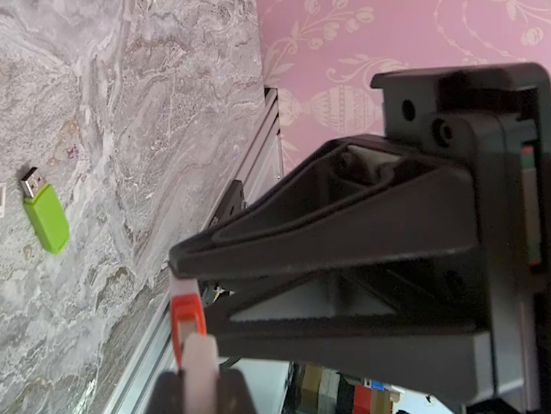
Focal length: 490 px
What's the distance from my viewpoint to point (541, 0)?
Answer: 63.4 cm
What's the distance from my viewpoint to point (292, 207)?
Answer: 16.9 cm
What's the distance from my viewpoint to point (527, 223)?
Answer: 14.4 cm
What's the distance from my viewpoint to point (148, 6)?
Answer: 37.2 cm
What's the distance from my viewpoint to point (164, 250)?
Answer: 46.0 cm
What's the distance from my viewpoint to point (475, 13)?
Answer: 66.0 cm
